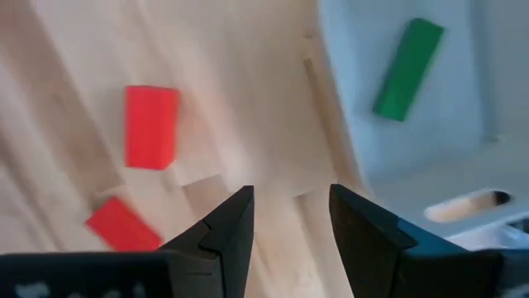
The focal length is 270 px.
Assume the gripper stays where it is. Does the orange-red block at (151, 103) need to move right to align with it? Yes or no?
yes
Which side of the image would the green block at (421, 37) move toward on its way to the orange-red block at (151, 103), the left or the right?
left
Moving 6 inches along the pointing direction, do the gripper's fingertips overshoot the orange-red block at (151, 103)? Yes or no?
yes
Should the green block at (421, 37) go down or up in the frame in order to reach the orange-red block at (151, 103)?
down
